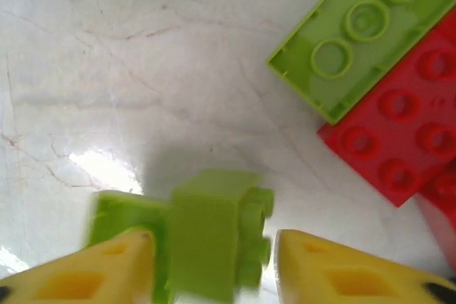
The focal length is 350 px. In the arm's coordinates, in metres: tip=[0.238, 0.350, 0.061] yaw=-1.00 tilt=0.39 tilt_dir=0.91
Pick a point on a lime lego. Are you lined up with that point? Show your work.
Lime lego: pixel (213, 227)
Where the gripper would land: (214, 247)
Gap right in the image ≈ 0.000 m
Gap up in the image ≈ 0.005 m
Image right, in the arm's axes = (cos(yaw), sin(yaw)) = (cos(-1.00), sin(-1.00)) = (0.540, -0.841)
Image up, in the arm's axes = (-sin(yaw), cos(yaw)) = (0.841, 0.540)
Move = gap right × image right + gap up × image up = 0.000 × (0.540, -0.841) + 0.005 × (0.841, 0.540) = (0.004, 0.003) m
New position = tip + move = (0.238, 0.350) + (0.004, 0.003) = (0.242, 0.353) m
Length of the move = √(0.004² + 0.003²) = 0.005 m
Lined up (within 0.02 m)? 0.005 < 0.02, so yes
